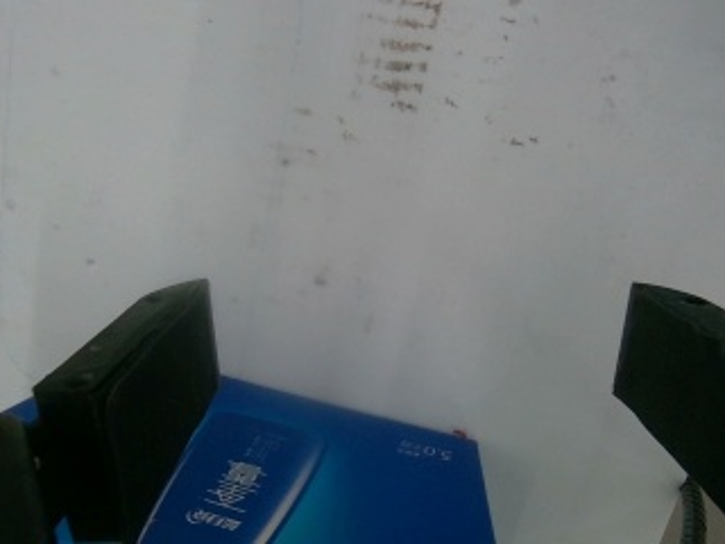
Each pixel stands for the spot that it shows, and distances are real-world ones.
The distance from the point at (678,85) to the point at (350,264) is twenty-one centimetres.
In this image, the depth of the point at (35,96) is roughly thirty centimetres.
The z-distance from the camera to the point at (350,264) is thirty centimetres.
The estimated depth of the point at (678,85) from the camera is twenty-seven centimetres.
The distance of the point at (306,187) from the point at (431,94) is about nine centimetres.
